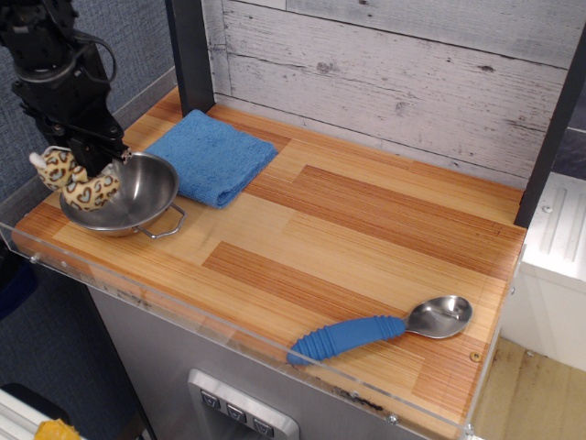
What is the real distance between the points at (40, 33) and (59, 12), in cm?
1.7
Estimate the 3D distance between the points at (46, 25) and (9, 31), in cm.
2.2
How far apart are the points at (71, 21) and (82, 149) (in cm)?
9.2
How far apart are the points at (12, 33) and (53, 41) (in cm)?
2.4
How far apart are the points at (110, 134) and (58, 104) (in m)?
0.04
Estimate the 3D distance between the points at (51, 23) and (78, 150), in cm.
9.9
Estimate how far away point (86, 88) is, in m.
0.40
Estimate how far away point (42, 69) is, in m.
0.37
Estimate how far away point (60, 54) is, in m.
0.37
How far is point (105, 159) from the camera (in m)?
0.46
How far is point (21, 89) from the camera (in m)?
0.42
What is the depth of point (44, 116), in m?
0.42
